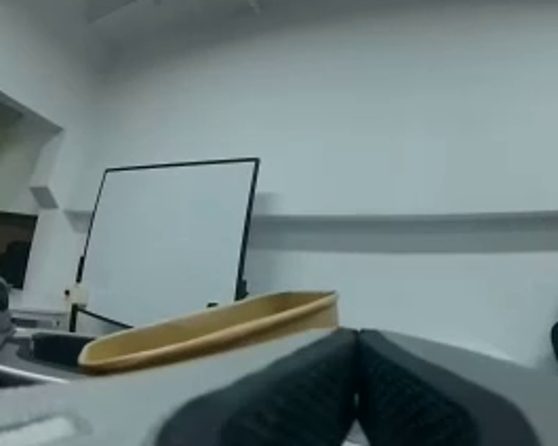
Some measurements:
<question>For this image, determine the depth of pixel column 464, row 154. In meters, please. Format: JSON</question>
<answer>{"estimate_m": 1.25}</answer>
<question>depth check: pixel column 457, row 301 vs pixel column 270, row 57, which is farther
Format: JSON</question>
<answer>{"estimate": "pixel column 270, row 57"}</answer>
<question>What depth does the camera see pixel column 146, row 198 at? In meters, please. Format: JSON</question>
<answer>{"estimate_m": 1.81}</answer>
<question>Tell me the distance from the viewpoint to pixel column 540, row 7. In meters, please. Format: JSON</question>
<answer>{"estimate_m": 1.16}</answer>
<question>Of pixel column 108, row 251 and pixel column 224, row 188, which is a longer way from the camera? Format: JSON</question>
<answer>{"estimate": "pixel column 108, row 251"}</answer>
<question>Length of the straight line joining pixel column 540, row 7 and pixel column 146, row 198? In meters, please. Format: JSON</question>
<answer>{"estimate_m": 2.57}</answer>
